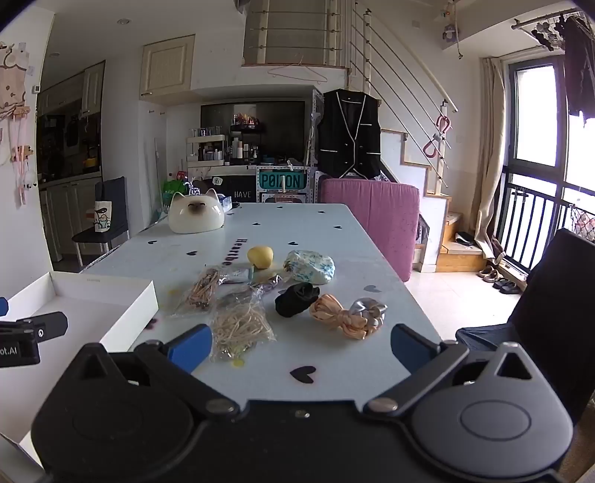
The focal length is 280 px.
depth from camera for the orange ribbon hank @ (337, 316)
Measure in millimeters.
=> Close to 357 millimeters.
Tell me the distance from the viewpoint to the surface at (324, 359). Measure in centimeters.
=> Approximately 30.9 centimeters.
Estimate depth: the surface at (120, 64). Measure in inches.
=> About 59.2 inches.
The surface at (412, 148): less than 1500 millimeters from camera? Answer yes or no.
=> No
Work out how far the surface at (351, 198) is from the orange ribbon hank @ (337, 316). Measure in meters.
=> Best guess: 1.619 meters.
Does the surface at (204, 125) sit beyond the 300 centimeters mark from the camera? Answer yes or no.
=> No
